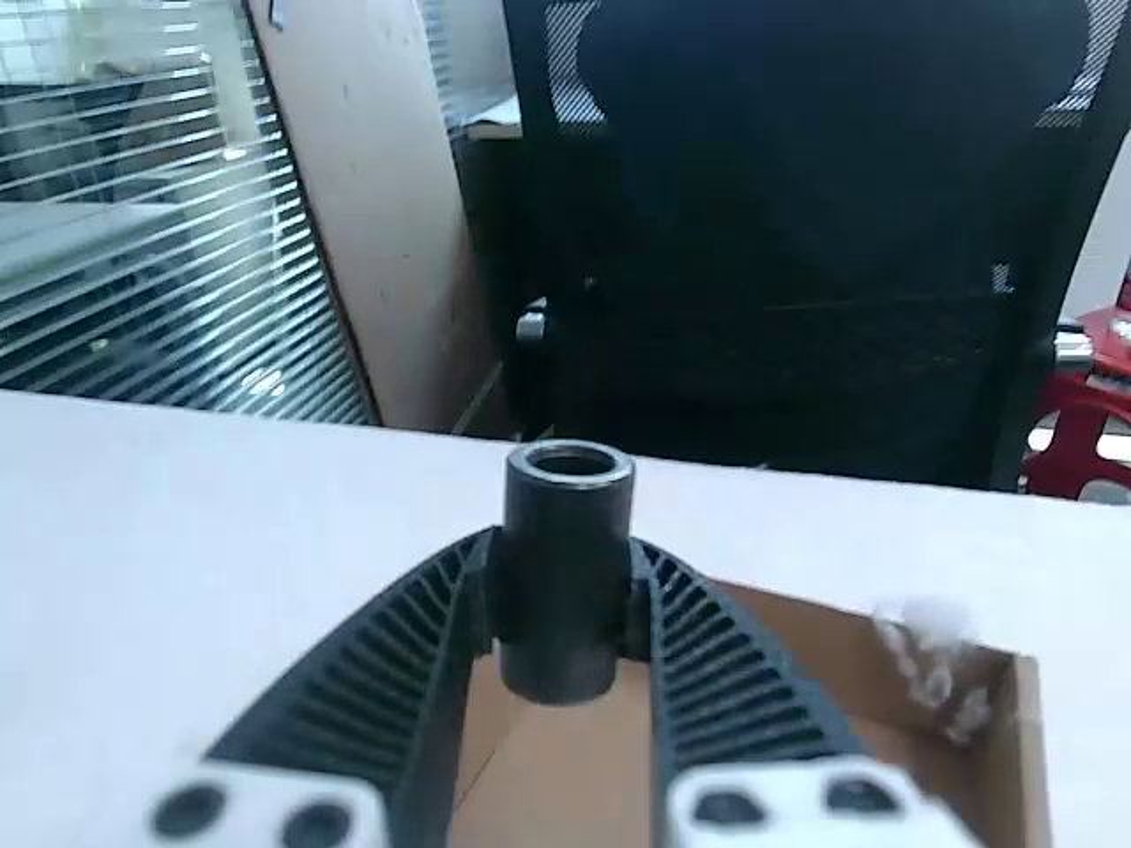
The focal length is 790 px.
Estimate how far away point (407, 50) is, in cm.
132.4
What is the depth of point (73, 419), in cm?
53.0
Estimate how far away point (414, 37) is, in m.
1.339
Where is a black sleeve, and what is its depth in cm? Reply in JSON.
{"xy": [566, 592], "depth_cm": 11.9}
